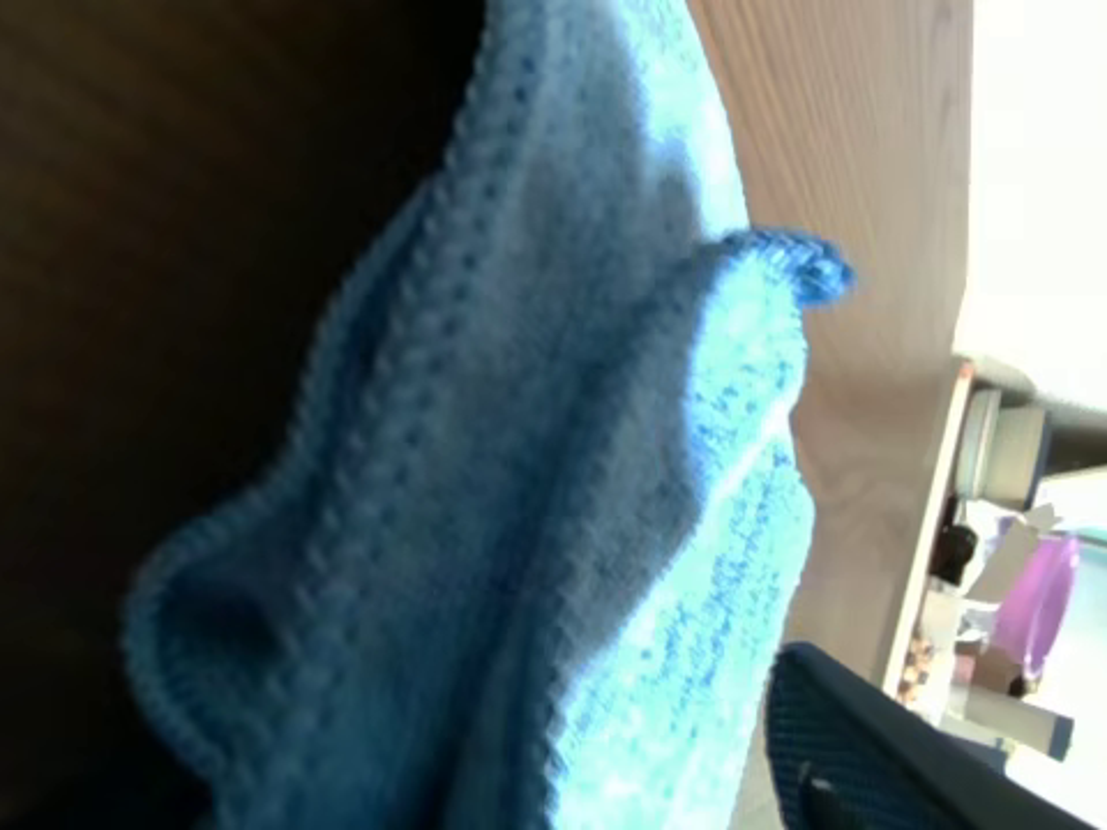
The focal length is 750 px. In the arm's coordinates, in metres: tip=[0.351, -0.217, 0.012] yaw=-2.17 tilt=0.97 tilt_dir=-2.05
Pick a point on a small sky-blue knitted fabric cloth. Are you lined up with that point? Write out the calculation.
Small sky-blue knitted fabric cloth: at (453, 632)
Where the gripper would land if lowered straight down: (356, 609)
Offset right in the picture: about -0.016 m (measured in the arm's xy plane; from this camera angle, the point appears right of the landing spot)
Offset up in the picture: about 0.020 m (measured in the arm's xy plane; from this camera angle, the point appears below the landing spot)
Picture right, in the arm's axes = (cos(yaw), sin(yaw)) = (cos(-2.17), sin(-2.17)) = (-0.564, -0.826)
Picture up, in the arm's axes = (-sin(yaw), cos(yaw)) = (0.826, -0.564)
Move = offset right * picture right + offset up * picture up = -0.016 * (-0.564, -0.826) + 0.020 * (0.826, -0.564) = (0.026, 0.002) m
Target = tip + move = (0.351, -0.217) + (0.026, 0.002) = (0.377, -0.215) m
Distance to move = sqrt(0.026^2 + 0.002^2) = 0.026 m
Lined up (within 0.02 m)? 0.026 >= 0.02, so no
